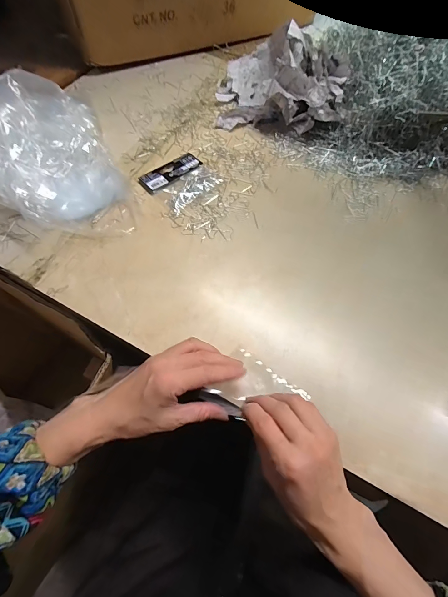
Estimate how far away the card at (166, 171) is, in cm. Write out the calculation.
Endpoints: (143, 187), (198, 159)
Real size ≈ 9.9 cm
Size in the image = sqrt((198 - 143)^2 + (187 - 159)^2) = 62 px
Focal length ≈ 310 px
Depth = focal length * real size / size in the image = 310 * 9.9 / 62 = 49.5 cm
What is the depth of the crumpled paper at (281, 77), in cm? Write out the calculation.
Endpoints: (220, 82), (346, 82)
Real size ≈ 21.4 cm
Size in the image = 346 - 220 = 126 px
Depth = focal length * real size / size in the image = 310 * 21.4 / 126 = 52.7 cm
